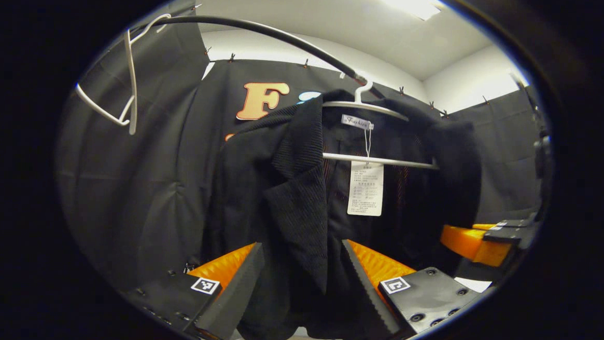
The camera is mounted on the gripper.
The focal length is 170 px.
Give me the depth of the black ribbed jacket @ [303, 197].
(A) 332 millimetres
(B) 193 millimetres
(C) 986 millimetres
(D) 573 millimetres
B

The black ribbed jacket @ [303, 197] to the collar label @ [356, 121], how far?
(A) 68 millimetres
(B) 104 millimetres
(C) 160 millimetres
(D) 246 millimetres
C

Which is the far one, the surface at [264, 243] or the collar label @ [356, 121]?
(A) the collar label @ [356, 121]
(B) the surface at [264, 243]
A

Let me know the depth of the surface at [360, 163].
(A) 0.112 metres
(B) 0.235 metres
B

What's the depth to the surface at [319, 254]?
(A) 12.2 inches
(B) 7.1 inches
B

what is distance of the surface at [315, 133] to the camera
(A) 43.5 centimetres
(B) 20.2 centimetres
B

